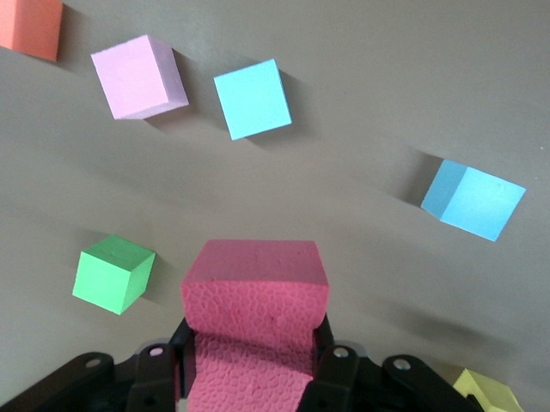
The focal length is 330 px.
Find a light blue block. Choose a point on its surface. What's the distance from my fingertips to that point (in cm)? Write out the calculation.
Where the fingertips would meet: at (256, 335), depth ≈ 16.4 cm
Light blue block: at (251, 92), depth ≈ 31.2 cm
Ahead = object depth - fingertip depth = 31.2 - 16.4 = 14.8 cm
Right of the fingertips ≈ -1.4 cm
Down from the fingertips ≈ -17.2 cm
Straight-line distance = √(ahead² + right² + down²) = √(14.8² + (-1.4)² + (-17.2)²) = 22.7 cm
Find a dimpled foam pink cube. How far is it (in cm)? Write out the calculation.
Location: (254, 295)
Opposite edges: (191, 326), (317, 326)
Span in pixels = 317 - 191 = 126 px
Physical span ≈ 5.2 cm
Distance from the camera = focal length · physical span / span in pixels = 330 · 5.2 / 126 = 13.6 cm
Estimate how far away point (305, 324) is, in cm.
13.2
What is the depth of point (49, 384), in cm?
9.7
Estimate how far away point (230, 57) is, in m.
0.36
